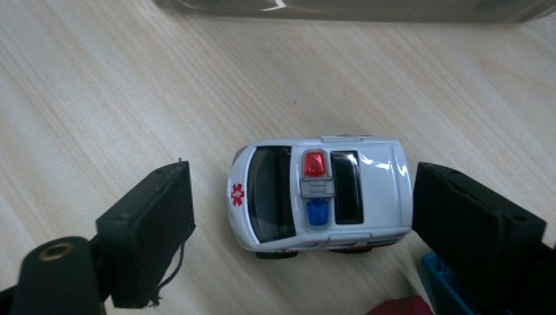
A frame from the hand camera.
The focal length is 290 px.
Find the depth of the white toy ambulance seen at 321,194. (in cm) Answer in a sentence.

The camera is separated from the white toy ambulance seen at 321,194 by 8.3 centimeters.

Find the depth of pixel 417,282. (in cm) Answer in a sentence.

The camera is separated from pixel 417,282 by 11.3 centimeters.

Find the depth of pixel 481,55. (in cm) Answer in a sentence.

The camera is separated from pixel 481,55 by 13.2 centimeters.

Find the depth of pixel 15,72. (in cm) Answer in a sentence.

The camera is separated from pixel 15,72 by 12.9 centimeters.

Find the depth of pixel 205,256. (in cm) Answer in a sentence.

The camera is separated from pixel 205,256 by 11.5 centimeters.

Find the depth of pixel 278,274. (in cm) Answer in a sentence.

The camera is separated from pixel 278,274 by 11.3 centimeters.

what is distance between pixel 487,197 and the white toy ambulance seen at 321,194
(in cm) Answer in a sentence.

As the crow flies, pixel 487,197 to the white toy ambulance seen at 321,194 is 4.0 centimeters.

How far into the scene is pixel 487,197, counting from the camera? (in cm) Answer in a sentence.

From where the picture was taken, pixel 487,197 is about 6.8 centimeters away.

